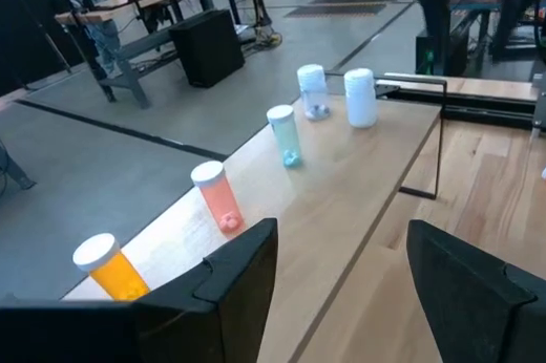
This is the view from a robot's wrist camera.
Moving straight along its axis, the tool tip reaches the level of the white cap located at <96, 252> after nine centimetres.
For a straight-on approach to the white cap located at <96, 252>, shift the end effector fifteen centimetres left and seven centimetres down.
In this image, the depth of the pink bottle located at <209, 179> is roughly twenty-six centimetres.
